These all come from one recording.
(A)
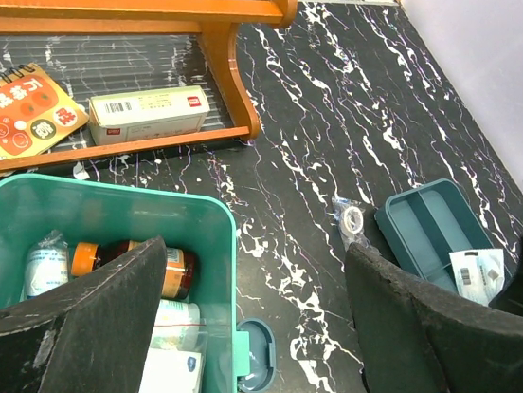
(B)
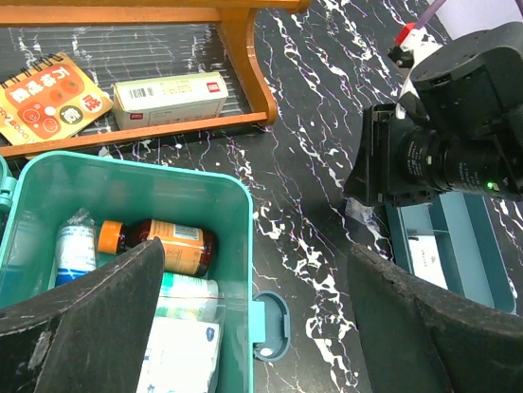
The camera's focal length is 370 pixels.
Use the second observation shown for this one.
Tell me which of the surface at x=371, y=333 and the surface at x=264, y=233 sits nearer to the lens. Closer: the surface at x=371, y=333
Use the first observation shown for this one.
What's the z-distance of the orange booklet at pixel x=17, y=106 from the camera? 14.0 inches, roughly.
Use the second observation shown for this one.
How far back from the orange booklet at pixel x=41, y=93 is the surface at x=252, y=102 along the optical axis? The surface at x=252, y=102 is 4.0 inches farther back.
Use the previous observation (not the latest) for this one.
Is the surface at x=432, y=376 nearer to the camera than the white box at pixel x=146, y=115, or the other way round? The nearer one is the surface at x=432, y=376.
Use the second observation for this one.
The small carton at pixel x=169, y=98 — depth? It's 14.8 inches away.
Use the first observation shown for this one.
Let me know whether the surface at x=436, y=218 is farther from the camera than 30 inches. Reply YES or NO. NO
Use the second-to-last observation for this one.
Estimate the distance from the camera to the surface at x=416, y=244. I'd estimate 19.7 inches.
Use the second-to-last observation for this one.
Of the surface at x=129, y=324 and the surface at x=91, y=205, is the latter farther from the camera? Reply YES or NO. YES
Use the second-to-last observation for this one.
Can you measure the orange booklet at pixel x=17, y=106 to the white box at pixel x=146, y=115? About 4.9 inches apart.
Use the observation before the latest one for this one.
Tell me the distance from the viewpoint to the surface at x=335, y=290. It's 16.7 inches away.
